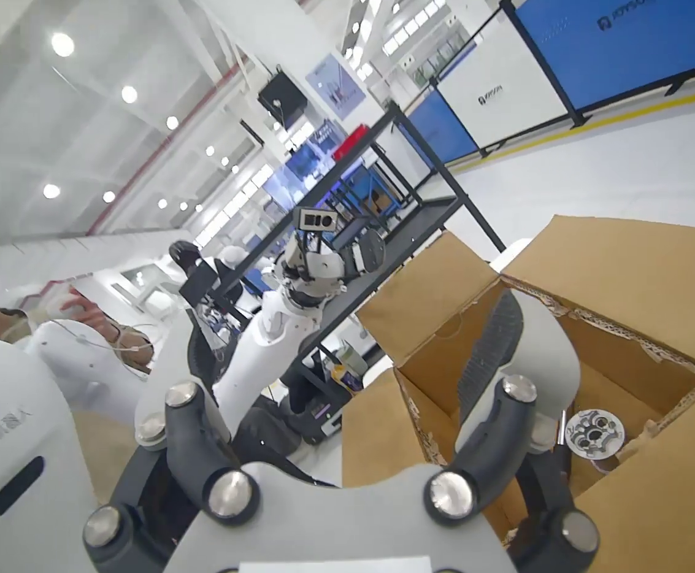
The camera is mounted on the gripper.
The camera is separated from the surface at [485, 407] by 0.076 metres.
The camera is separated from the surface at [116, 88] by 3.607 metres.
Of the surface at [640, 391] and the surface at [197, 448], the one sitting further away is the surface at [640, 391].
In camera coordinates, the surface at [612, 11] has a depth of 1.533 metres.
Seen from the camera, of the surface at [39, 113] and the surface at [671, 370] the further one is the surface at [39, 113].
